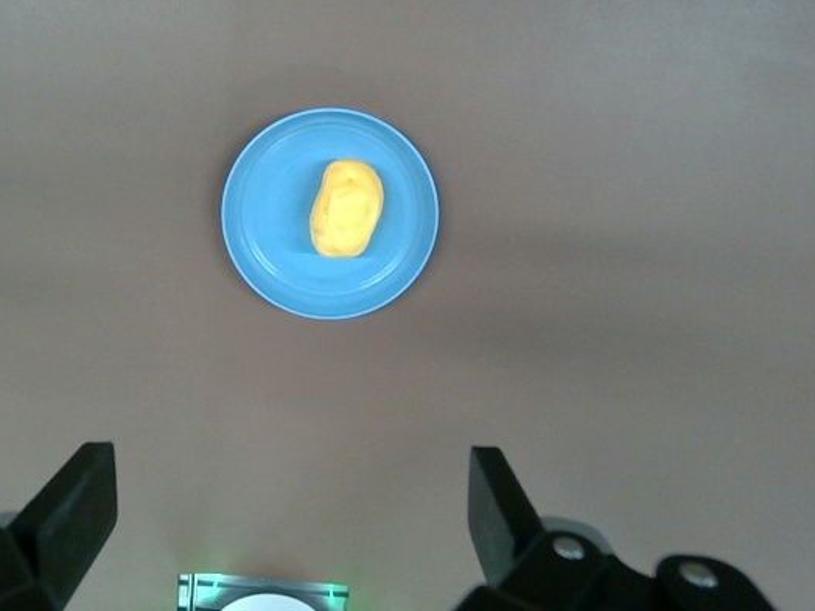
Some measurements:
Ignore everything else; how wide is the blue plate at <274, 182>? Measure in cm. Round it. Something like 20 centimetres.
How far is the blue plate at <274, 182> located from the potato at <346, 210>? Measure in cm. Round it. It comes to 8 centimetres.
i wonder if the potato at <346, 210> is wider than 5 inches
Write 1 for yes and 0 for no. 0
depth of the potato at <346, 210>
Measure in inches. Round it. The potato at <346, 210> sits about 20 inches away.
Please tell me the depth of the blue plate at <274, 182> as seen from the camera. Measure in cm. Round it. Depth: 56 centimetres.
